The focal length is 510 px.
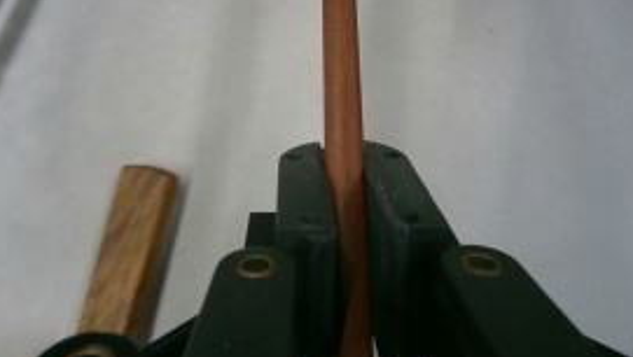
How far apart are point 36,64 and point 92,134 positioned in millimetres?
32

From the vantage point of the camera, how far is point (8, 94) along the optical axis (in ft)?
0.505

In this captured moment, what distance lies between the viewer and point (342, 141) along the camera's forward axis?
0.328 ft

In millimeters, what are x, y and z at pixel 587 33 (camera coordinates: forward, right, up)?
(166, 88, 47)

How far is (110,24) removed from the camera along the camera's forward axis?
0.161 m

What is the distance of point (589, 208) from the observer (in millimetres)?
151

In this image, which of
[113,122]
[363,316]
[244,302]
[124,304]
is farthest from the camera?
[113,122]

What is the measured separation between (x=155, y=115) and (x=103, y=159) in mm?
20

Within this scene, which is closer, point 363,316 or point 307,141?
point 363,316

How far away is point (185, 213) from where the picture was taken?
0.147 metres

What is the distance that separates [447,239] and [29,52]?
0.147m

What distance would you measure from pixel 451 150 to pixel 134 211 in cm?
9.4

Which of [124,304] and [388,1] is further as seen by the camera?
[388,1]

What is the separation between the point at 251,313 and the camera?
62 millimetres

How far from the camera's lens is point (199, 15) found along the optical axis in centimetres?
16.3

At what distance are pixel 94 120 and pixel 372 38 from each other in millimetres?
91

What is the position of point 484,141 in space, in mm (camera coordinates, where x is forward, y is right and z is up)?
(155, 51, 11)

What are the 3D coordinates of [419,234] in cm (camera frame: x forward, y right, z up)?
(7.6, 1.5, -0.8)

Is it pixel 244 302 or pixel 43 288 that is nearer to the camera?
pixel 244 302

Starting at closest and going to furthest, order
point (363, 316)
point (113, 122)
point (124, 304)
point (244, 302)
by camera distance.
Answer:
1. point (244, 302)
2. point (363, 316)
3. point (124, 304)
4. point (113, 122)

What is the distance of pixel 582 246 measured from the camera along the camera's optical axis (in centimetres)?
14.8

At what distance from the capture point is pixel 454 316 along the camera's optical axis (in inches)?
2.59

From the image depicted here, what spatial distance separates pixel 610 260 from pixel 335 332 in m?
0.105
